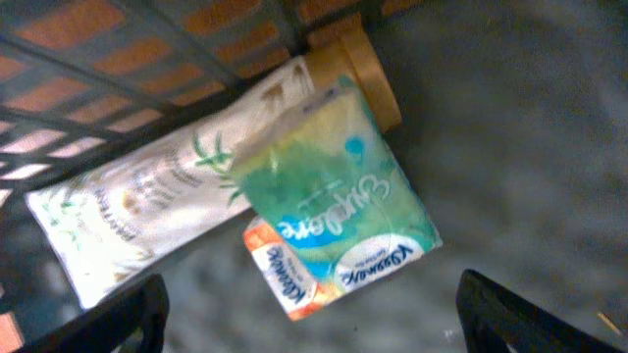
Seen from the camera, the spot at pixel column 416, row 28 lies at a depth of 161 millimeters.
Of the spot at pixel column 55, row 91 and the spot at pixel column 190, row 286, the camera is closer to the spot at pixel column 55, row 91.
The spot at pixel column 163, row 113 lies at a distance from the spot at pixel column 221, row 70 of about 43 millimeters.
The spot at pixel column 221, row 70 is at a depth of 139 millimeters.
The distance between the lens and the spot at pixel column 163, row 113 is 158 millimeters.
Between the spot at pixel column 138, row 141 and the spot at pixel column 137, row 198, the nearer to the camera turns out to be the spot at pixel column 137, row 198.
